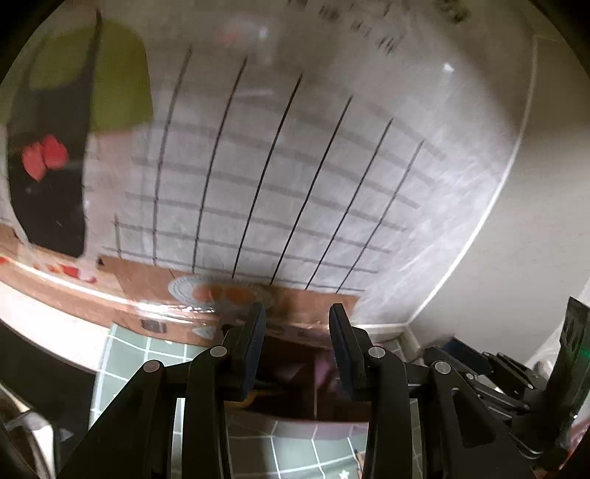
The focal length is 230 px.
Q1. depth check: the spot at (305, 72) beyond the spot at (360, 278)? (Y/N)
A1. N

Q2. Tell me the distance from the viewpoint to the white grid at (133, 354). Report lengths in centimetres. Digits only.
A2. 19.6

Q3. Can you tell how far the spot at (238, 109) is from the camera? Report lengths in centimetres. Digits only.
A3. 13.1

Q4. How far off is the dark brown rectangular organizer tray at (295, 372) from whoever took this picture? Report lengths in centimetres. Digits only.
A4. 18.5

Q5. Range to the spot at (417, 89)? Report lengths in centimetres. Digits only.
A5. 13.7

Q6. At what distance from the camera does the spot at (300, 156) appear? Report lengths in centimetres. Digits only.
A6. 16.1

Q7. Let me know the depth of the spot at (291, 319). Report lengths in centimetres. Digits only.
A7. 26.8

